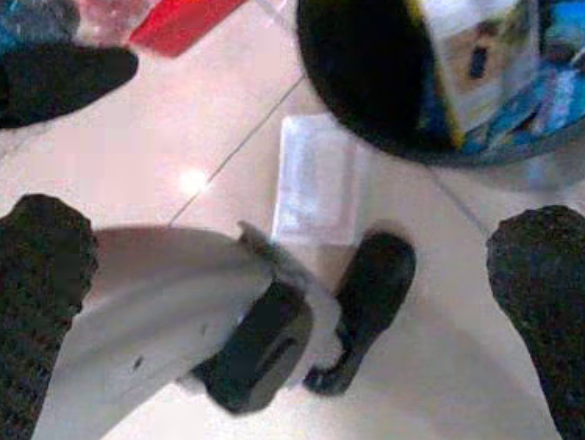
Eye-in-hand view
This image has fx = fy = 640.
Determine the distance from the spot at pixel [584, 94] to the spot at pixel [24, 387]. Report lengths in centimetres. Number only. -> 52.3
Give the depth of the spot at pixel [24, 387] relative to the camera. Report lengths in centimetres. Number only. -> 7.5
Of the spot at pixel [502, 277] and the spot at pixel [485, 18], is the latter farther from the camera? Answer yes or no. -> Yes
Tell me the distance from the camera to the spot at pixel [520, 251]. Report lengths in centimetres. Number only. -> 9.8
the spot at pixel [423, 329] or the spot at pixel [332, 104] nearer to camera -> spot at pixel [332, 104]
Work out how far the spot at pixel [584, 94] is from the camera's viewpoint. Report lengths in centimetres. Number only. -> 51.0
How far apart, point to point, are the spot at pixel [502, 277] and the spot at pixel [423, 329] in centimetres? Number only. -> 57.0
